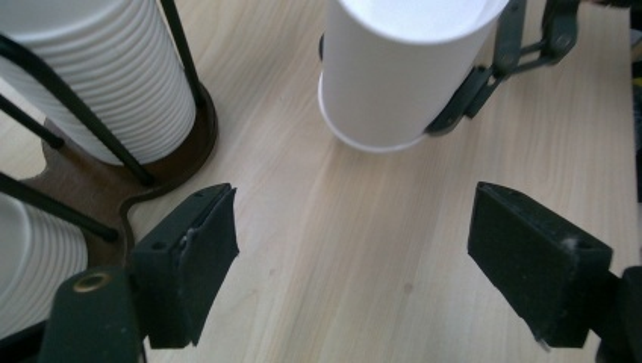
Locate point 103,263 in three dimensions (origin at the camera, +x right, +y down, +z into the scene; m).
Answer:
(-0.119, 0.046, 0.180)

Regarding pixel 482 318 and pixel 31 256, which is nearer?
pixel 31 256

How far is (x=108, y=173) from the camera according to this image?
0.659 feet

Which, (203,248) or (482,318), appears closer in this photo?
(203,248)

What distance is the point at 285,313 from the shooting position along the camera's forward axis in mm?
190

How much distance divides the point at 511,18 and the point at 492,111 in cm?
12.5

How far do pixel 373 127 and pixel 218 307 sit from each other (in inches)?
5.21

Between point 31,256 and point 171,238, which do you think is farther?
point 31,256

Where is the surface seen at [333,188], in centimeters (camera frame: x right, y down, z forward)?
(1.0, 0.5, 22.5)

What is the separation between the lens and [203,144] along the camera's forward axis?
0.217 meters

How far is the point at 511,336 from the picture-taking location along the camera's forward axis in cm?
19.8

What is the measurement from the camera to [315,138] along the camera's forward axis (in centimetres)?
23.9

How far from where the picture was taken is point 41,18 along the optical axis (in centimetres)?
11.2

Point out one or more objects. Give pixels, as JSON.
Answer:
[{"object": "held cup", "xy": [402, 68]}]

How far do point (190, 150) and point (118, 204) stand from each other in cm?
5.3

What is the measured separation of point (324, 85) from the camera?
0.166 meters

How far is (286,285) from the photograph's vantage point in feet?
0.643

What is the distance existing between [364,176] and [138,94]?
145mm
